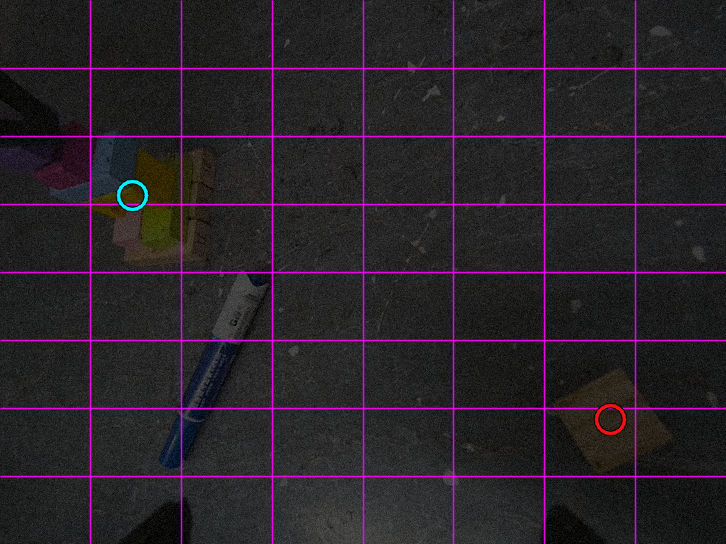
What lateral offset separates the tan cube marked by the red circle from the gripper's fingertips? right 9.9 cm
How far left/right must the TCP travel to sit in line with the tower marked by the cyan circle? left 14.6 cm
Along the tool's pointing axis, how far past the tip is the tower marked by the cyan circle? 18.2 cm
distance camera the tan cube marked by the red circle 14.8 cm
